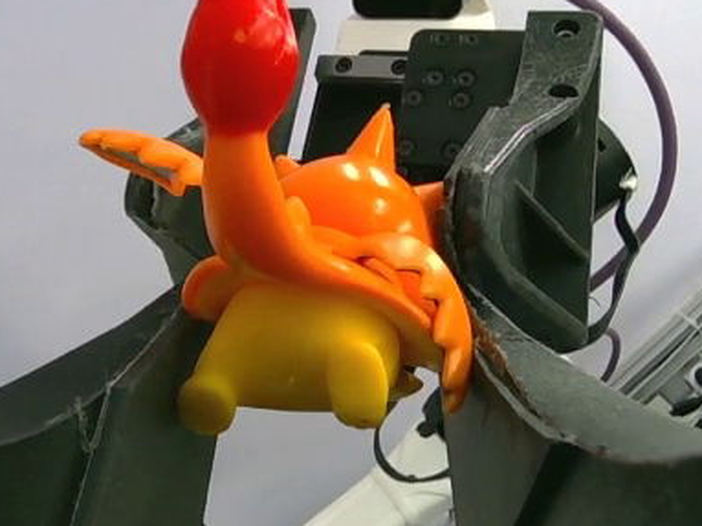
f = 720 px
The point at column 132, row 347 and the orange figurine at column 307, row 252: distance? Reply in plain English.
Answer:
~2.7 cm
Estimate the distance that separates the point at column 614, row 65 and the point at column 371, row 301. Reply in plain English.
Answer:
approx 81.9 cm
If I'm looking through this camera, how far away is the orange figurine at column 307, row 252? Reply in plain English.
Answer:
Depth: 10.3 cm.
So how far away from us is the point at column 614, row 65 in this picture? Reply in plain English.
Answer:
I'd say 82.6 cm.
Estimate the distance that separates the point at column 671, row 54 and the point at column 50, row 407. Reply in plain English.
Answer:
I get 87.6 cm.
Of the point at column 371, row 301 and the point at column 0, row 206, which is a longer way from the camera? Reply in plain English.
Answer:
It would be the point at column 0, row 206.
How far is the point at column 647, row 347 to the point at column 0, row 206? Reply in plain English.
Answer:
I'd say 74.7 cm.
